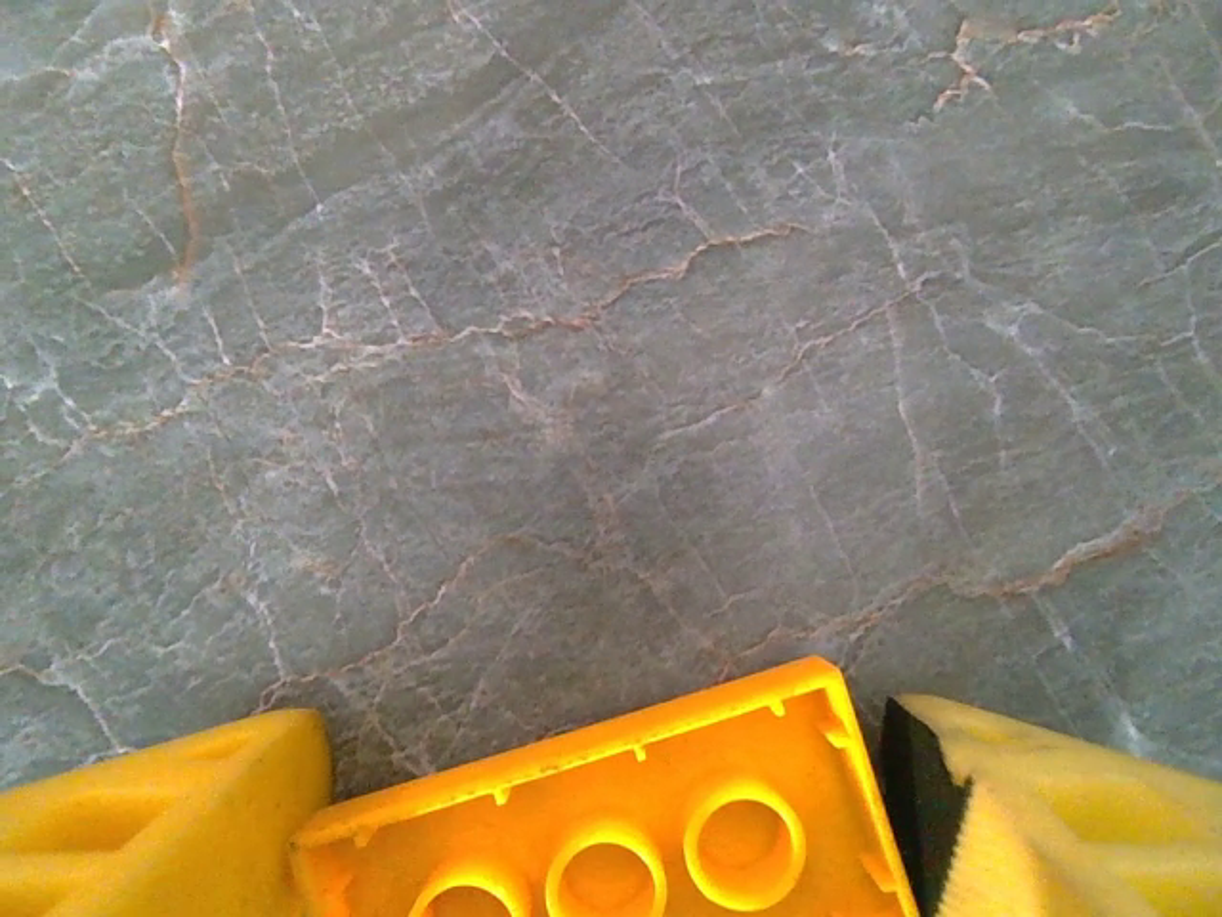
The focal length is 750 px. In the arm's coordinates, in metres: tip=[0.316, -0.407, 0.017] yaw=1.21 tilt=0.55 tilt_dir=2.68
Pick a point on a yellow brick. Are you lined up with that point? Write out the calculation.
Yellow brick: at (611, 841)
Where the gripper would land: (611, 738)
Offset right in the image ≈ 0.000 m
Offset up in the image ≈ -0.008 m
Image right, in the arm's axes = (cos(yaw), sin(yaw)) = (cos(1.21), sin(1.21)) = (0.353, 0.936)
Image up, in the arm's axes = (-sin(yaw), cos(yaw)) = (-0.936, 0.353)
Move = offset right × image right + offset up × image up = 0.000 × (0.353, 0.936) + (-0.008) × (-0.936, 0.353) = (0.007, -0.003) m
Target = tip + move = (0.316, -0.407) + (0.007, -0.003) = (0.323, -0.410) m
Distance to move = √(0.007² + (-0.003)²) = 0.008 m
Lined up (within 0.02 m)? 0.008 < 0.02, so yes
